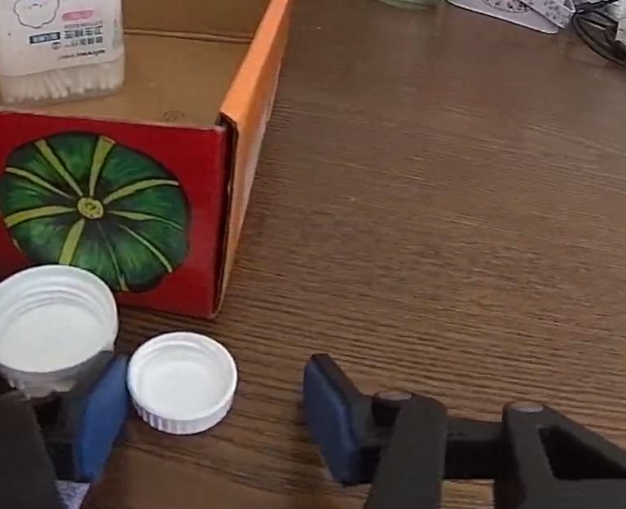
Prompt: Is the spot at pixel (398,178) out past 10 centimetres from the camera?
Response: Yep

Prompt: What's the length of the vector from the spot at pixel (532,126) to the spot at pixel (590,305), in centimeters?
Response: The distance of the spot at pixel (532,126) from the spot at pixel (590,305) is about 14.2 centimetres.

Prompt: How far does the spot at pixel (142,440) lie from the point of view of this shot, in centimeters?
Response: The spot at pixel (142,440) appears at a camera distance of 15.4 centimetres.

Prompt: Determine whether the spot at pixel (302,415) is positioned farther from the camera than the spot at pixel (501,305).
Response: Nope

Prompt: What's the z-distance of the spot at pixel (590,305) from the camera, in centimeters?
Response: The range from the camera to the spot at pixel (590,305) is 22.0 centimetres.

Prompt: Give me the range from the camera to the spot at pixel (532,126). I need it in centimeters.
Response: The camera is separated from the spot at pixel (532,126) by 32.7 centimetres.

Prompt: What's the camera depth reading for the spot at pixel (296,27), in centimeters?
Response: The camera sees the spot at pixel (296,27) at a depth of 39.1 centimetres.

